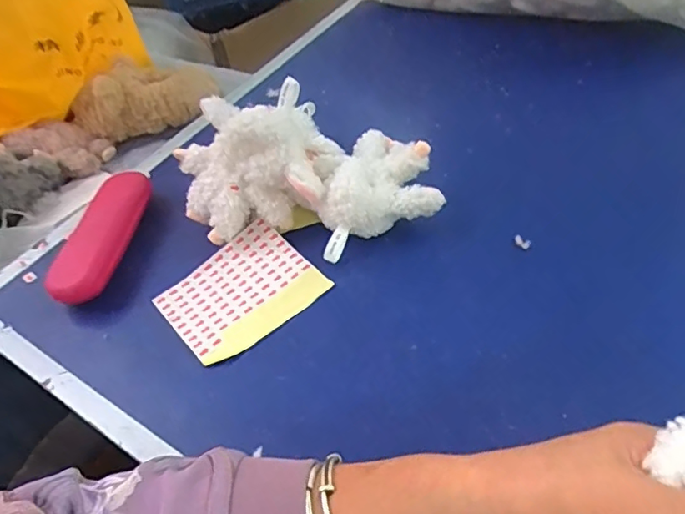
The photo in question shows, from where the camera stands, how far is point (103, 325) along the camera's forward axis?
45.3cm

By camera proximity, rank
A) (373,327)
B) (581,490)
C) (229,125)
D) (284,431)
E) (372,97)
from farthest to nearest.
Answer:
1. (372,97)
2. (229,125)
3. (373,327)
4. (284,431)
5. (581,490)

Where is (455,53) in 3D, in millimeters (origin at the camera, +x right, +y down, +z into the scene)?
(142, -256, 686)

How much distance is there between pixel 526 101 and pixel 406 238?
250 millimetres

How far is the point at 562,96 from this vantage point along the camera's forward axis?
1.982ft

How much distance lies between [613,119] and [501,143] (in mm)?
124

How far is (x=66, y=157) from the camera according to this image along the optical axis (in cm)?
61.7

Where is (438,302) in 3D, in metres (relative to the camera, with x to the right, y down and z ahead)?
(0.076, 0.036, 0.431)

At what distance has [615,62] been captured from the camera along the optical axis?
0.63 meters

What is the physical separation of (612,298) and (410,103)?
31.0cm

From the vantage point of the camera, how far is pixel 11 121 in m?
0.64

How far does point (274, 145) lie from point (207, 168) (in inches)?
2.72

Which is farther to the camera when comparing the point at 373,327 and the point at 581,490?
the point at 373,327

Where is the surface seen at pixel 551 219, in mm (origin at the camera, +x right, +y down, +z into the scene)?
(182, -33, 472)

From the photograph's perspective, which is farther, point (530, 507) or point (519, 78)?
point (519, 78)

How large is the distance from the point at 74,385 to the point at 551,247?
39.7 centimetres

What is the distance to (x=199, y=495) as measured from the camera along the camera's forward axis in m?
0.29

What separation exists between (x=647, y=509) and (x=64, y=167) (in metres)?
0.62

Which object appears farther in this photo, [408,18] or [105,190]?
[408,18]

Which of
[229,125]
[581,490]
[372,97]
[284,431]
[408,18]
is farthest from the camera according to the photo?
[408,18]

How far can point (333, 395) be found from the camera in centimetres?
39.0

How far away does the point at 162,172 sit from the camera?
58.8 centimetres

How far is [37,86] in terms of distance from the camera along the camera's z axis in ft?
1.93
